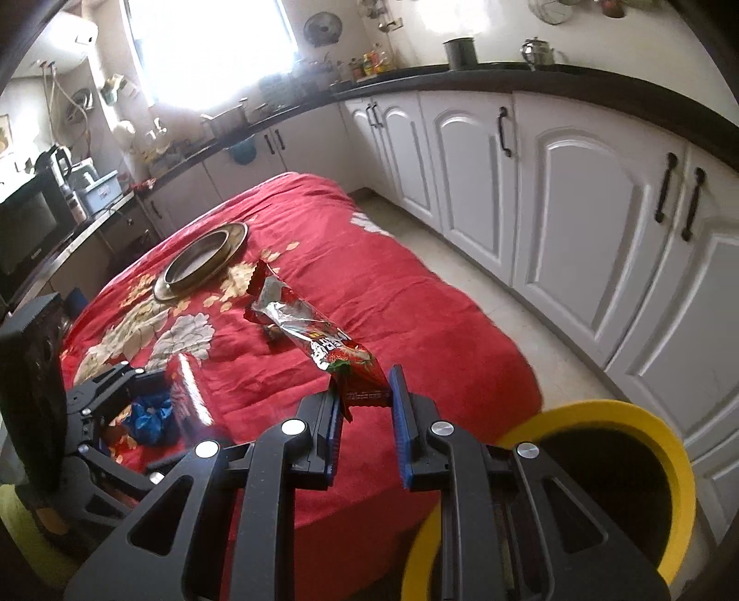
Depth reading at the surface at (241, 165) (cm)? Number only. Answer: 133.5
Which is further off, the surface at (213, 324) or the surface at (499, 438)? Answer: surface at (213, 324)
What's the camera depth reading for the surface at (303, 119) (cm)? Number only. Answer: 132.0
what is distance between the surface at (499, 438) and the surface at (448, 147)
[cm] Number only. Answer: 84.4
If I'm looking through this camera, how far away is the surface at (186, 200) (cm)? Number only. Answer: 131.1
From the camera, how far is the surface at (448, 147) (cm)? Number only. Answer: 76.2
